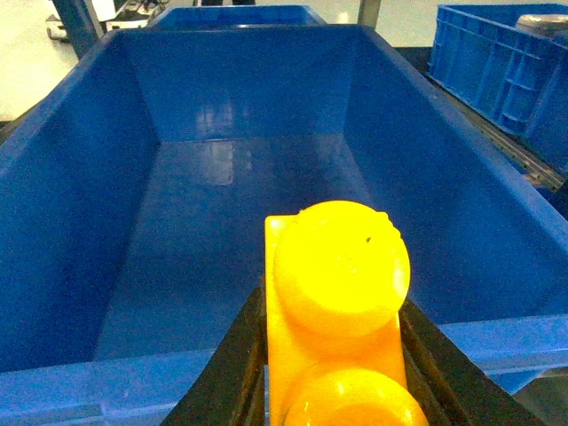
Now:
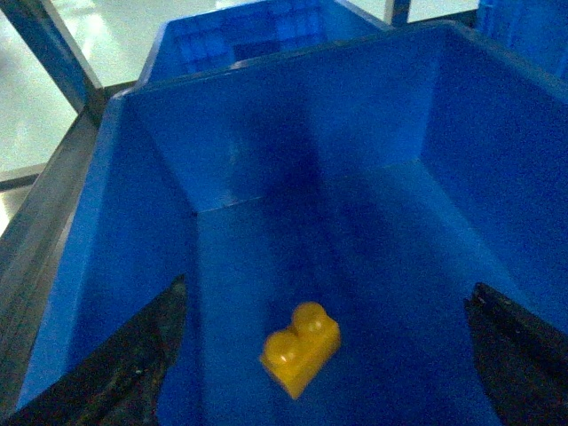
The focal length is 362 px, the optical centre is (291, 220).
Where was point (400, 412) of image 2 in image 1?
hidden
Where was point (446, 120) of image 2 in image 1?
[356, 97]
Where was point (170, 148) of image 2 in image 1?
[149, 82]
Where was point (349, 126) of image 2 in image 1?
[288, 93]
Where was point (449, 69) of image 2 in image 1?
[360, 59]
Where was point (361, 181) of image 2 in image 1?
[294, 141]
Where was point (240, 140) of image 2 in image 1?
[203, 87]
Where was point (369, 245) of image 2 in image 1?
[284, 179]
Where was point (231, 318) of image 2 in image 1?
[166, 206]
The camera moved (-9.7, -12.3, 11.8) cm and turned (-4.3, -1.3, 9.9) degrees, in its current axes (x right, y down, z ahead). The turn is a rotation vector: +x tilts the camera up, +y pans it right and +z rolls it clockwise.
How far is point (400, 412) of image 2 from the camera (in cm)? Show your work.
Same point in image 1: hidden, so can't triangulate
Depth ≈ 27.8 cm
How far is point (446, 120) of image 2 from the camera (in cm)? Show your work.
Same point in image 1: (356, 97)
Lens distortion: small
Corrected for the turn = (356, 97) rotated by (4.3, 1.3, -9.9) degrees = (341, 55)
Disparity in x = 341 − 446 = -105 px
Pixels from centre = 341 − 291 = 50 px
Depth = (focal length × move right − pixels from centre × move ahead) / disparity = (362 × (-9.7) − 50 × 11.8) / (-105) = (-3511.4 − 590) / (-105) = -4101.4 / (-105) = 39.1 cm
